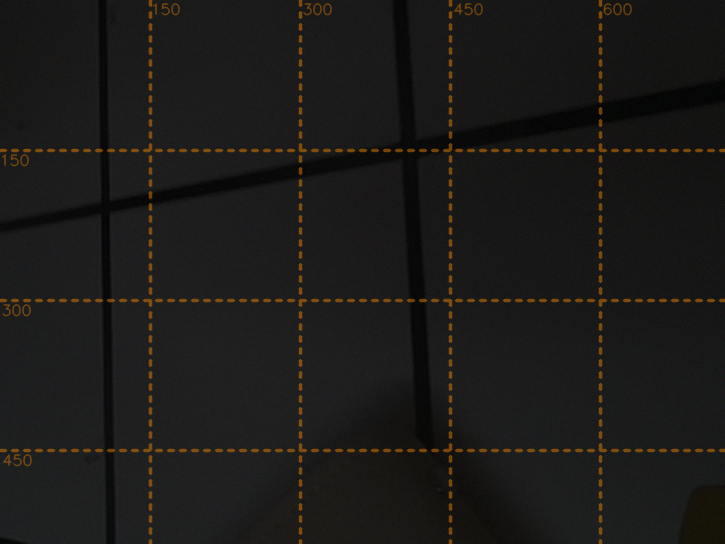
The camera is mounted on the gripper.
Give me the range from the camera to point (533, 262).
~153 mm.

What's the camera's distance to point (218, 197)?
~198 mm.

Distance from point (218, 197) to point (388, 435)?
~74 mm.

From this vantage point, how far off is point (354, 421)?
~174 mm.

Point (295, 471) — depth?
~182 mm.

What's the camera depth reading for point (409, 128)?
~168 mm.

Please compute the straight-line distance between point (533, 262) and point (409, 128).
~39 mm.

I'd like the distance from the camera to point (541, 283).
~152 mm.

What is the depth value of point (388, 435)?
~164 mm.

